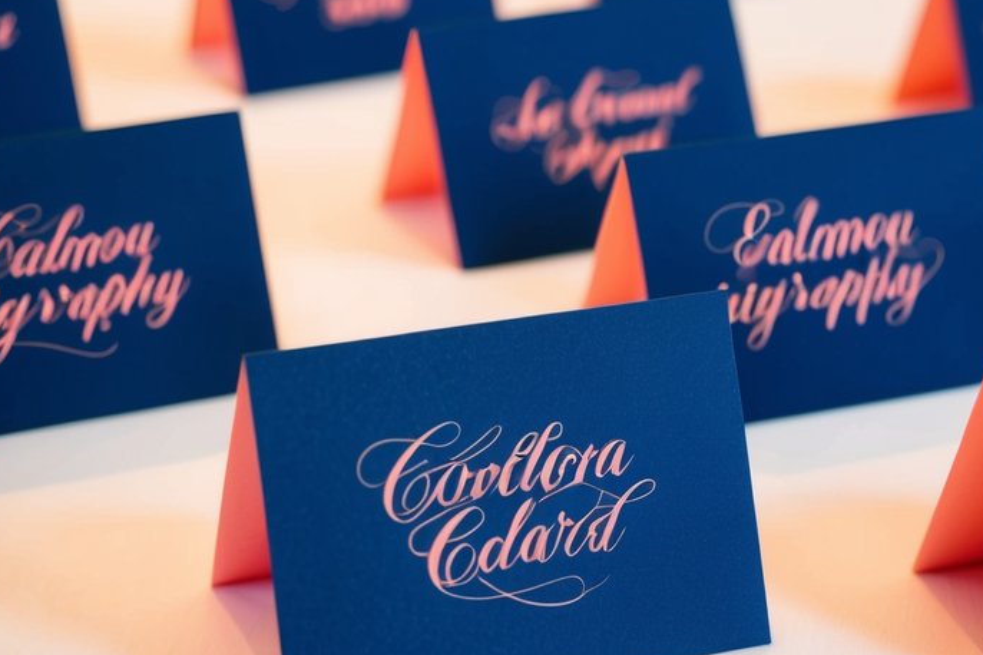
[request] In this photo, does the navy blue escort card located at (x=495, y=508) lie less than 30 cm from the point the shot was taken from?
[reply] No
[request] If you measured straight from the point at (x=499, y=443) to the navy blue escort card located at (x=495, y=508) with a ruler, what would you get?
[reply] 1.1 cm
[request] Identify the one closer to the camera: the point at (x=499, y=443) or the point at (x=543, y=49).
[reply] The point at (x=499, y=443)
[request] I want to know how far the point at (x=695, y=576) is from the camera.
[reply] 54.0 cm
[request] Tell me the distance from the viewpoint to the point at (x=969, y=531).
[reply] 55.8 cm
